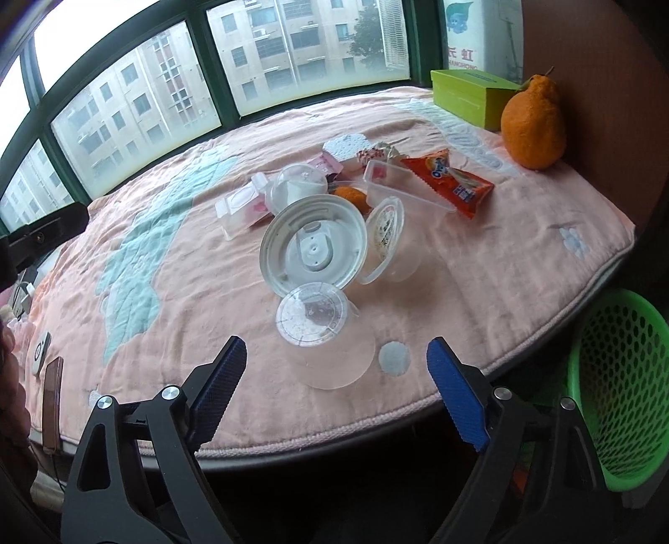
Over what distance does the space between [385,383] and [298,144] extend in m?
0.420

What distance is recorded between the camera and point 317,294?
150 millimetres

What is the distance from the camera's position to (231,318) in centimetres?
20.9

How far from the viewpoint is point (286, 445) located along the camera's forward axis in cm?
13.7

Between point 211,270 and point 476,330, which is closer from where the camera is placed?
point 476,330

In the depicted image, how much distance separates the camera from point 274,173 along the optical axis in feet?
1.205

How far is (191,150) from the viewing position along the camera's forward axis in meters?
0.562

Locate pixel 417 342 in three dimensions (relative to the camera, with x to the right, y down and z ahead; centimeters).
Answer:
(5.5, 5.0, 16.7)

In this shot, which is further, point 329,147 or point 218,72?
point 218,72

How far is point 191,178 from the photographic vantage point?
1.462ft

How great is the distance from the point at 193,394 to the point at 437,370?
0.320 feet

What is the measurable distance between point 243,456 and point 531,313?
0.237 m

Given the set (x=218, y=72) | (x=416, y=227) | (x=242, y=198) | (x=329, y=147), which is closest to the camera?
(x=416, y=227)

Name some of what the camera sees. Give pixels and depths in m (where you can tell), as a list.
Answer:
- clear plastic cup [312,314]
- large orange fruit [533,121]: 0.219 m
- domed lid [299,184]: 0.247 m
- pudding cup [385,234]
- clear tray [243,209]
- pink blanket [481,268]: 0.193 m

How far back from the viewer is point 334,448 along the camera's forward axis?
13.7 cm

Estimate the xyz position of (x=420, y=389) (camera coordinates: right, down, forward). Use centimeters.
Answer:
(5.4, 7.7, 14.7)

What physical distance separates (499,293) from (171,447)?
21.8 centimetres

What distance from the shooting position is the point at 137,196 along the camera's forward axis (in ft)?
1.574
